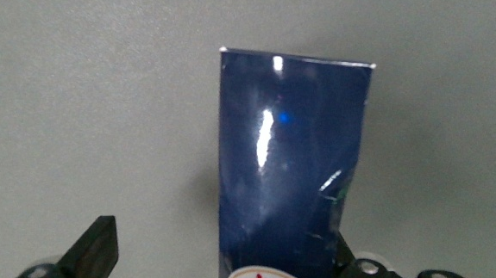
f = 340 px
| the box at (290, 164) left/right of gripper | Right. |
